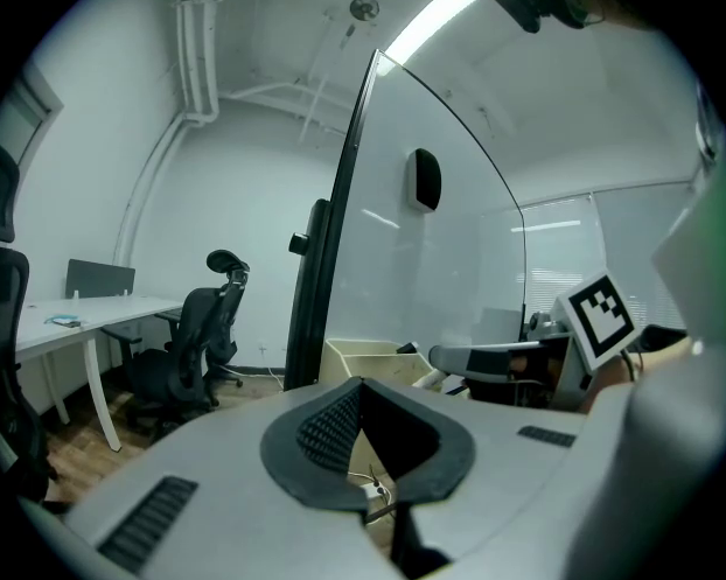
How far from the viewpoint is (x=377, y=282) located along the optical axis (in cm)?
25.1

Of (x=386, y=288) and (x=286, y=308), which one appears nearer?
(x=386, y=288)

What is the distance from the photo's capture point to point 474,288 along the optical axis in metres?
0.42

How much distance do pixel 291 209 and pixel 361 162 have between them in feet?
6.38

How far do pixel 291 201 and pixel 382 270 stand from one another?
205.2 centimetres

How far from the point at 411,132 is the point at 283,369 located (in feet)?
7.46

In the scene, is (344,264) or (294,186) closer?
(344,264)

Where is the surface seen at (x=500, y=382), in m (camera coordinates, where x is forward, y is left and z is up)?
(0.117, -0.116, -0.077)

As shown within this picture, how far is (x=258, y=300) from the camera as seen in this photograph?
1711 millimetres

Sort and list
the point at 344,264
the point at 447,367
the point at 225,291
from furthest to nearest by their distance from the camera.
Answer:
the point at 225,291 → the point at 344,264 → the point at 447,367

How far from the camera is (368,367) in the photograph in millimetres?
187

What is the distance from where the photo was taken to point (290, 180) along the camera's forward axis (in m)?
1.80

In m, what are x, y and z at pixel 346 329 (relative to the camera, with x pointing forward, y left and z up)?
(0.227, 0.022, -0.052)

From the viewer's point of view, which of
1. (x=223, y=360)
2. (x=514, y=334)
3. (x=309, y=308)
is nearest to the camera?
(x=309, y=308)

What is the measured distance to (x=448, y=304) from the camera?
1.154ft

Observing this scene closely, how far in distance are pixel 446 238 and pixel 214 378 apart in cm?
219.3

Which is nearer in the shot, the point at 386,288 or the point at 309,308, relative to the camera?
the point at 309,308

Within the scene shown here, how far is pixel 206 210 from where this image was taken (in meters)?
1.34

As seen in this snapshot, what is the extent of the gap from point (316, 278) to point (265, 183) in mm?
2149

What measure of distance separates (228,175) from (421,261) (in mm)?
2252

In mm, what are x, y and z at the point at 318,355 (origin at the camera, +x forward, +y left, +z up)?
(202, 54, -79)

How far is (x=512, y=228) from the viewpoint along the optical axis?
68.9 cm

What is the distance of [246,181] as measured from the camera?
1541 millimetres
